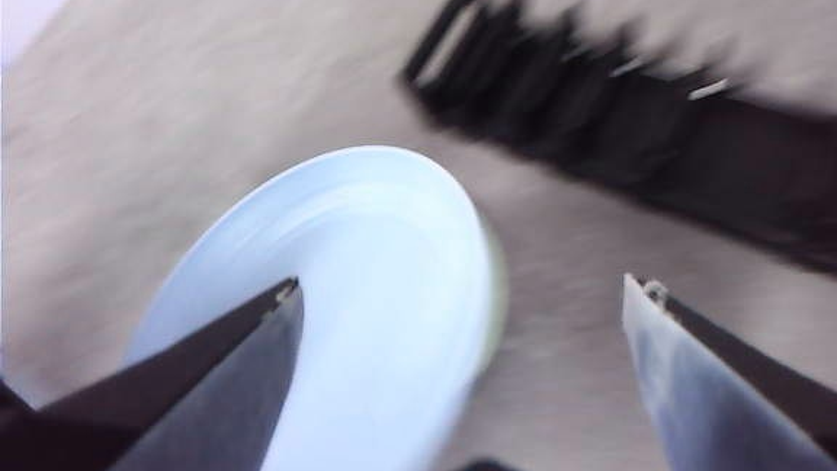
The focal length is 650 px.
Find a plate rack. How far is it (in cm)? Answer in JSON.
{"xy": [656, 143], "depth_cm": 48.5}
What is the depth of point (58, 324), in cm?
59.4
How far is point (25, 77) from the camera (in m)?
0.761
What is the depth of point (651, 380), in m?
0.120
